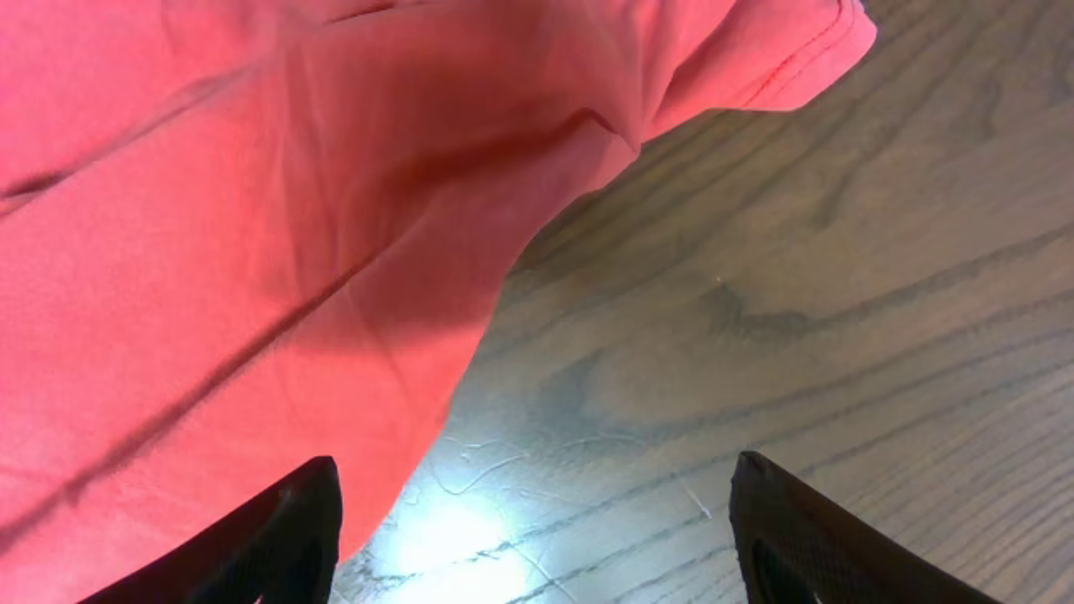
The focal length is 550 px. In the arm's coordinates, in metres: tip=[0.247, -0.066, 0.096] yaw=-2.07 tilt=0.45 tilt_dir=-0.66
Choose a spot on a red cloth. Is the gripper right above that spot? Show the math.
Red cloth: pixel (292, 166)
Going straight down, the gripper lands at: (511, 396)
Gap right in the picture ≈ -0.079 m
Gap up in the picture ≈ 0.084 m
Picture right, in the arm's axes = (cos(yaw), sin(yaw)) = (cos(-2.07), sin(-2.07)) = (-0.479, -0.878)
Picture up, in the arm's axes = (-sin(yaw), cos(yaw)) = (0.878, -0.479)
Move = gap right × picture right + gap up × picture up = -0.079 × (-0.479, -0.878) + 0.084 × (0.878, -0.479) = (0.112, 0.029) m
New position = tip + move = (0.247, -0.066) + (0.112, 0.029) = (0.359, -0.037) m
Length of the move = √(0.112² + 0.029²) = 0.116 m
Lined up (within 0.02 m)? 0.116 ≥ 0.02, so no
